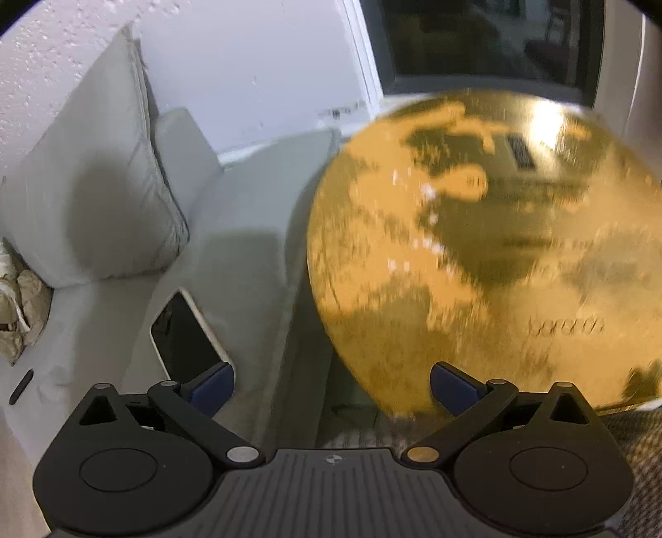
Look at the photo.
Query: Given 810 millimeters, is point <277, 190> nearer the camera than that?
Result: Yes.
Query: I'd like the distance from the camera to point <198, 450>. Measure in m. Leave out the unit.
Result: 0.057
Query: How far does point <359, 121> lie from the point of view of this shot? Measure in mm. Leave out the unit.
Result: 491
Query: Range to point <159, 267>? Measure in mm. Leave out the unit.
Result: 482
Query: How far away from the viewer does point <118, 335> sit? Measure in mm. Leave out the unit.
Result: 475
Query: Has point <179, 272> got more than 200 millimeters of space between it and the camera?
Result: Yes.
